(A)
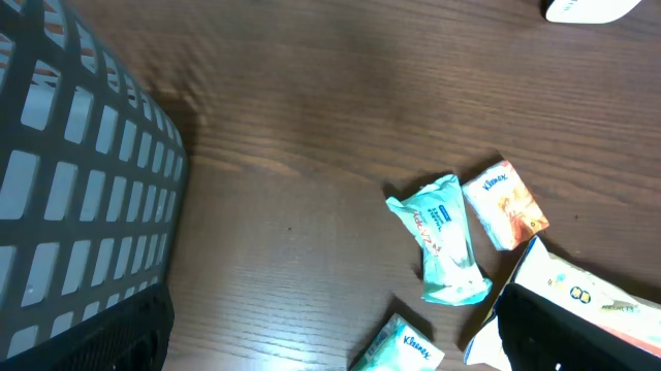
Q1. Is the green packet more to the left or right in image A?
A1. right

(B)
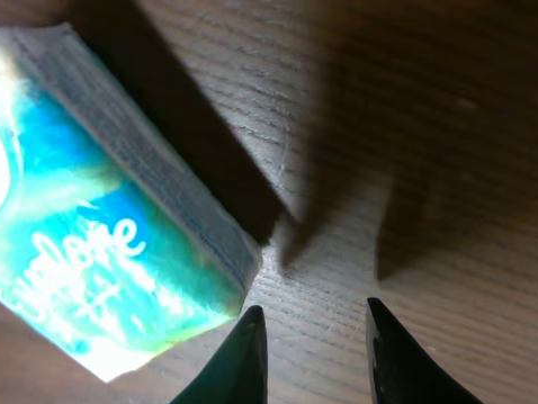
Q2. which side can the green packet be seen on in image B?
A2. left

